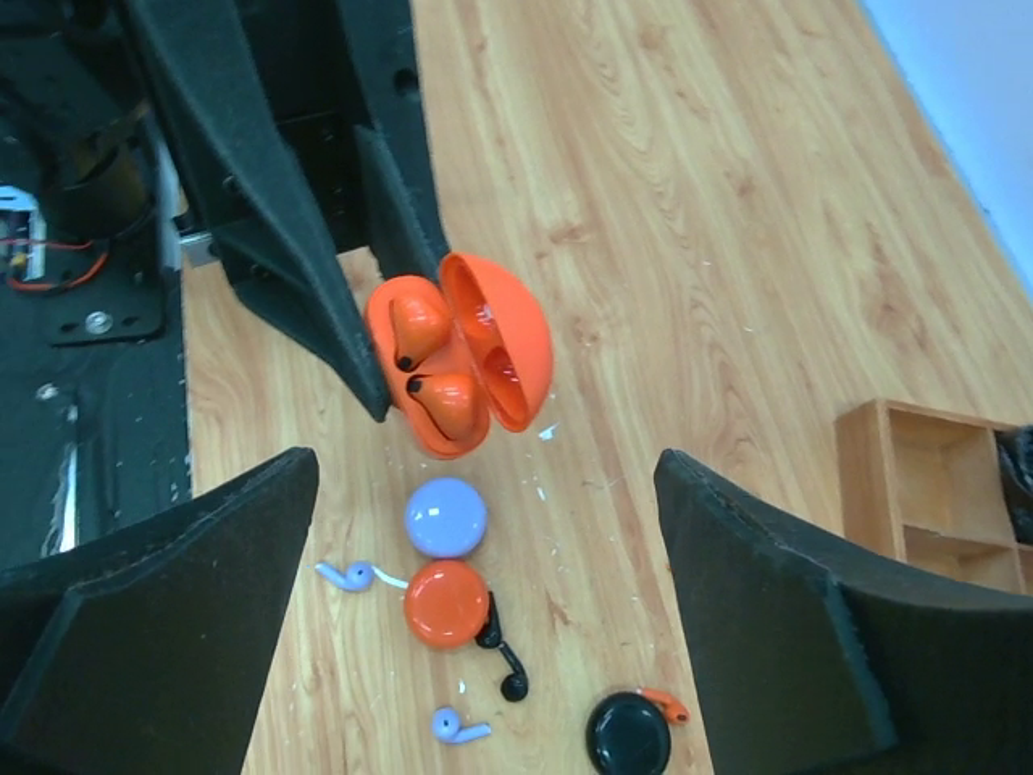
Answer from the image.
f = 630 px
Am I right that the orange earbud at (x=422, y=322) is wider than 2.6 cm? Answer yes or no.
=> no
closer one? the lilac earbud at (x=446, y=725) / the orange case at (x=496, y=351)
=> the orange case
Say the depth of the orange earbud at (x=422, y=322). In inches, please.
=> 6.0 in
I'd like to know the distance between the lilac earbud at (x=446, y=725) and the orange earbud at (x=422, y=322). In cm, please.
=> 28.2 cm
